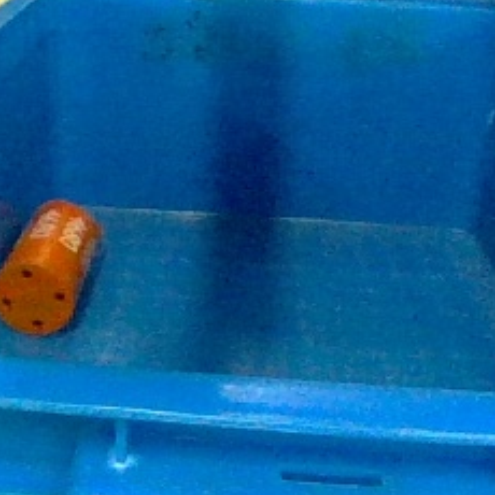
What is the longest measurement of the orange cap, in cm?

Around 7.7 cm.

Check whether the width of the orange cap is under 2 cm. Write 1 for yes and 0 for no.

0

